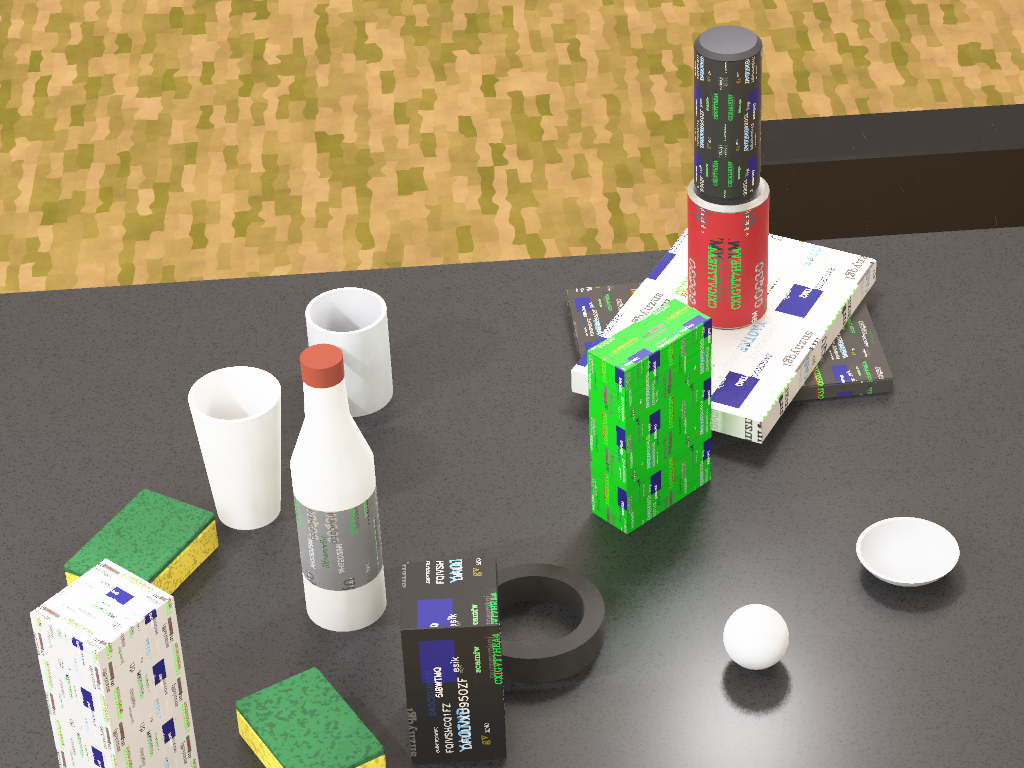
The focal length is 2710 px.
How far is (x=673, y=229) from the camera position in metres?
3.868

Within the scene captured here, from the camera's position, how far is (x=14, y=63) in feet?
14.190

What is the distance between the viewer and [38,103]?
13.850 ft

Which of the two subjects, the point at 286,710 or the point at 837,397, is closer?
the point at 286,710

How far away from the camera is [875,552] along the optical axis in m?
2.048

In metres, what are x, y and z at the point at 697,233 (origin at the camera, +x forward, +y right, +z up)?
(2.185, 0.149, 0.121)

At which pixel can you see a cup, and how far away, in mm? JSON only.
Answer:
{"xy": [240, 443], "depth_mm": 2047}

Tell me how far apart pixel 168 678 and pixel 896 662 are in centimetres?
54.0

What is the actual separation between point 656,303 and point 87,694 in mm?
719

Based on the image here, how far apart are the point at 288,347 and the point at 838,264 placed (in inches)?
18.58

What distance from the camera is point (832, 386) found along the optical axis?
2.207 meters

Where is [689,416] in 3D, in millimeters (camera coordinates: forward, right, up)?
(2075, 136, -25)

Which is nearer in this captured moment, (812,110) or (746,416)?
(746,416)

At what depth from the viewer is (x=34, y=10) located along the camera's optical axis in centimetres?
446.3

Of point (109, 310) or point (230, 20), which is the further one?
point (230, 20)

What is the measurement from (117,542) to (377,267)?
1.797 meters

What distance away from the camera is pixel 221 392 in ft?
6.865

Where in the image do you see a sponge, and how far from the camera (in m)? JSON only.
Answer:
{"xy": [151, 541], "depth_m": 2.049}

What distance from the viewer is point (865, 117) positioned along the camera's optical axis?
3.694 metres
